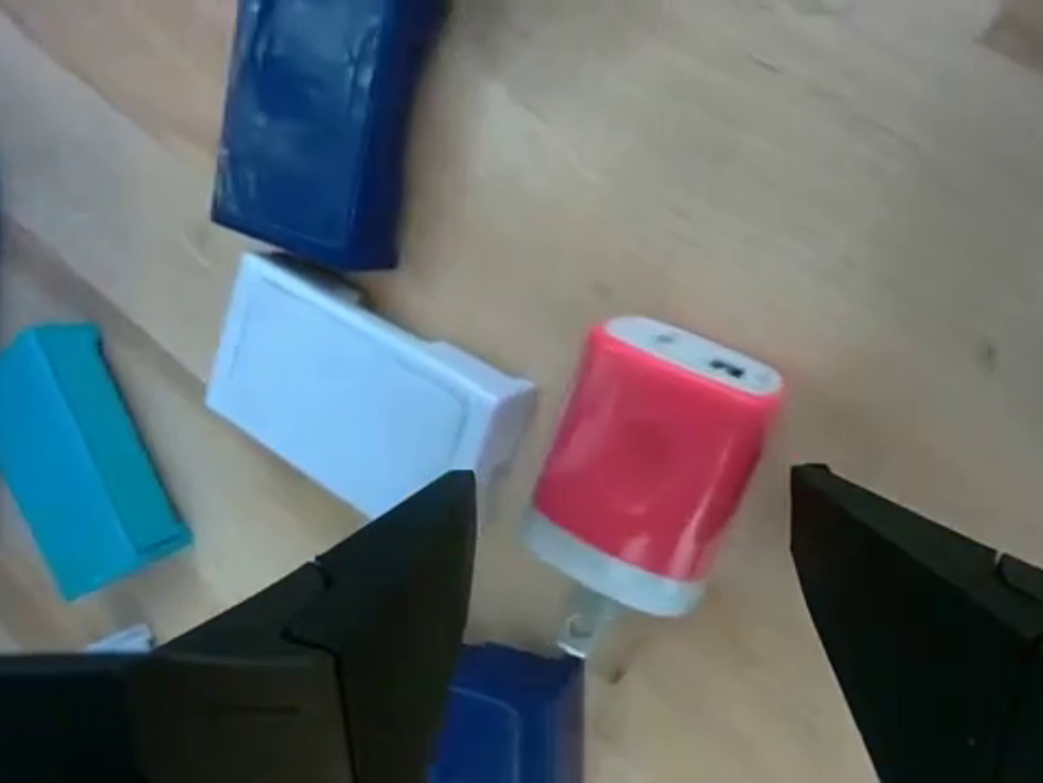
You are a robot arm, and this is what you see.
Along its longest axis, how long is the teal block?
0.063 m

